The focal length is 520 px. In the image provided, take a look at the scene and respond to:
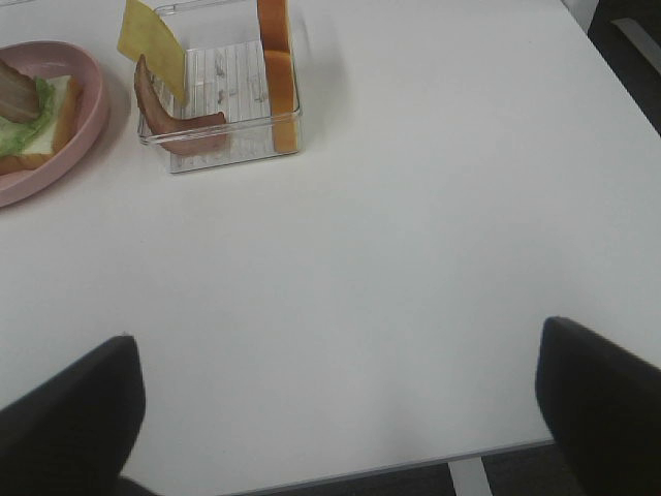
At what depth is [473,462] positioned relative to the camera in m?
0.31

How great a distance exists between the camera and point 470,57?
0.50 m

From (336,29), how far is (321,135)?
0.507ft

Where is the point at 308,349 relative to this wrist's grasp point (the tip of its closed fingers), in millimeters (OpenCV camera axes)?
(-15, 50, 227)

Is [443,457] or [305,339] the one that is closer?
[443,457]

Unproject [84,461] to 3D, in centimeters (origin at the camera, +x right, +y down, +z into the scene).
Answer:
(-4.5, 4.2, 9.5)

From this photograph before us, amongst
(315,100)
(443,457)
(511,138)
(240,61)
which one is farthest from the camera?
(240,61)

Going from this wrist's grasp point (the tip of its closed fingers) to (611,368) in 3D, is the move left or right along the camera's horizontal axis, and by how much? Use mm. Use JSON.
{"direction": "right", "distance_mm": 50}

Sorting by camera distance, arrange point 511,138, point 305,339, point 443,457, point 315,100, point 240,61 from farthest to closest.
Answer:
point 240,61
point 315,100
point 511,138
point 305,339
point 443,457

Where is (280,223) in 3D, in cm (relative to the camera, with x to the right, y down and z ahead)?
(-4.0, -0.4, 41.0)

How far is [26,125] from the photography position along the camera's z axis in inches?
18.30

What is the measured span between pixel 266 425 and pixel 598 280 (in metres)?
0.24

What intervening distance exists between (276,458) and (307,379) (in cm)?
5.0

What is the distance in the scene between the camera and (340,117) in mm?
472

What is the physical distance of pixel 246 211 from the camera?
0.42 m

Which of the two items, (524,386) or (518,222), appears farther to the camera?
(518,222)

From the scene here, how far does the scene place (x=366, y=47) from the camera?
0.53m

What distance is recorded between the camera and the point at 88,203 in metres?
0.44

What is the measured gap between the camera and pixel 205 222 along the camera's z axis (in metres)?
0.42

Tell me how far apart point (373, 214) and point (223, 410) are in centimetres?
18.0

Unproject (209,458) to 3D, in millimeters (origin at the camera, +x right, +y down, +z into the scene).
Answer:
(-74, 139, 315)

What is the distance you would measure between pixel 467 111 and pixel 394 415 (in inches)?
10.80

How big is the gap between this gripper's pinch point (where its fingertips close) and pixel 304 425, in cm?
22.0

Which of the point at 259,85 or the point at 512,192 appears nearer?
the point at 512,192

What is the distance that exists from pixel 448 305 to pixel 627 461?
10.58 inches

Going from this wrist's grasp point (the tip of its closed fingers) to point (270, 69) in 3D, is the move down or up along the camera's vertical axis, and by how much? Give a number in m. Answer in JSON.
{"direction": "up", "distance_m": 0.150}

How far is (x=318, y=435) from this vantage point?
0.32 metres
